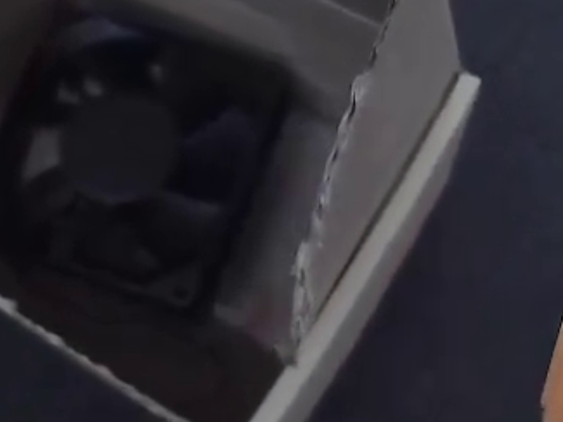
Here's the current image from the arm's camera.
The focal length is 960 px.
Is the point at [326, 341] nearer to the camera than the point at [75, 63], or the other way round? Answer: the point at [326, 341]
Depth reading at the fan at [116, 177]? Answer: around 33.7 cm
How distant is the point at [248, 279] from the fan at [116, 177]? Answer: around 6.0 cm
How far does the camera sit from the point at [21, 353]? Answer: around 34.7 cm
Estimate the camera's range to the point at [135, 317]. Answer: around 34.6 cm
